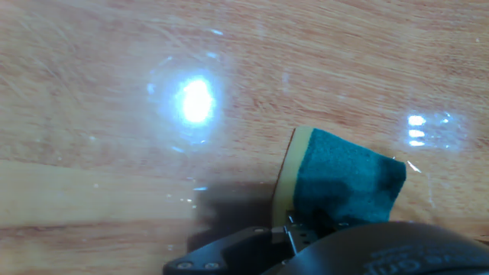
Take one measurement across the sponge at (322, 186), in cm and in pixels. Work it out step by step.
Actual size: about 7.6 cm
Edges: (280, 172), (390, 209)
Apparent size = sqrt((390 - 280)^2 + (209 - 172)^2) = 116 px
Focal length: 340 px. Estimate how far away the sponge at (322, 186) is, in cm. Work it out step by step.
Distance from the camera = focal length * actual size / apparent size = 340 * 7.6 / 116 = 22.3 cm
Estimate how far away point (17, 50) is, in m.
0.218
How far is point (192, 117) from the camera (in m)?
0.232
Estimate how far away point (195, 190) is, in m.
0.232
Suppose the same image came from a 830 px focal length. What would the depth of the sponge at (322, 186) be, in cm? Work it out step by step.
Distance from the camera = focal length * actual size / apparent size = 830 * 7.6 / 116 = 54.4 cm
